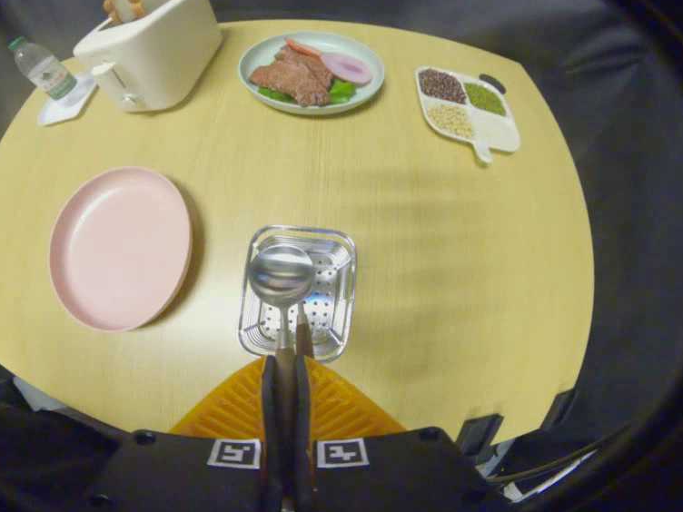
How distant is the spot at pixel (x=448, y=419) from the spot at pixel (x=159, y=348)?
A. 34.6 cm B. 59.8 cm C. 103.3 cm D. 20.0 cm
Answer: A
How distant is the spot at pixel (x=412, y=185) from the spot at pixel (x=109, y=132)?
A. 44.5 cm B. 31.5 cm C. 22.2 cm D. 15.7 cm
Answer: A
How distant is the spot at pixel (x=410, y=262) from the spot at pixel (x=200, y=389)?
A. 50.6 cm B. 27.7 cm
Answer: B
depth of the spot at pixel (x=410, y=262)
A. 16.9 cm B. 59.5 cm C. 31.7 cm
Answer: C
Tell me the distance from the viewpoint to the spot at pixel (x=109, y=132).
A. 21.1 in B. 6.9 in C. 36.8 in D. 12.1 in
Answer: D
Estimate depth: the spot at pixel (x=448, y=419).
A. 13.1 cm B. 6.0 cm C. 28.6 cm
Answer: C
